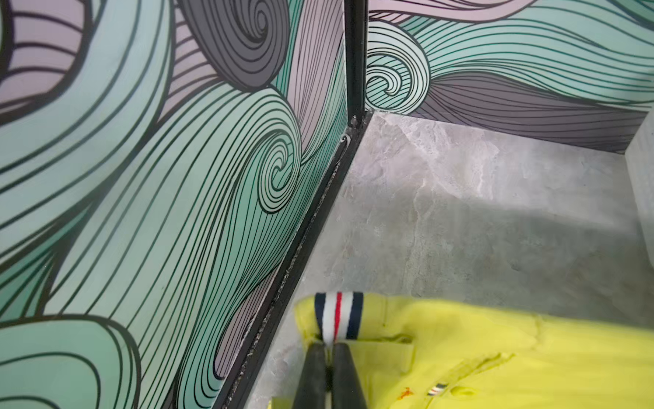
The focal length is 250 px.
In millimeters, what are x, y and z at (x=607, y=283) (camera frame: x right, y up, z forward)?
(327, -86, 288)

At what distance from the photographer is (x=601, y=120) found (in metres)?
0.38

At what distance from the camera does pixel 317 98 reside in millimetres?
361

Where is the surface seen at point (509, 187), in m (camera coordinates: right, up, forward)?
(0.271, 0.023, 0.370)

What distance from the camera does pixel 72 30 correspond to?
115 mm

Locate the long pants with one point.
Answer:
(511, 369)

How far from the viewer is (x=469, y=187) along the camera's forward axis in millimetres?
378

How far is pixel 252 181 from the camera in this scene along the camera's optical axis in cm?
26.4

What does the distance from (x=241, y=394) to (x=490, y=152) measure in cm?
47.9

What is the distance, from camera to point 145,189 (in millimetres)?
161

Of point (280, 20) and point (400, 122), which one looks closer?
point (280, 20)

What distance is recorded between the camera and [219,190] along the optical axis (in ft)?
0.73

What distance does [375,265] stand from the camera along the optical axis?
0.33 m

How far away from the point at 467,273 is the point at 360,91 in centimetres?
34.5

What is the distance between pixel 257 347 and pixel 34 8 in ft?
1.02

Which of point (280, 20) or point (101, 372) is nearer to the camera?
point (101, 372)

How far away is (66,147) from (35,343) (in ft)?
0.32

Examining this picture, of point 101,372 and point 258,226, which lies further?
point 258,226
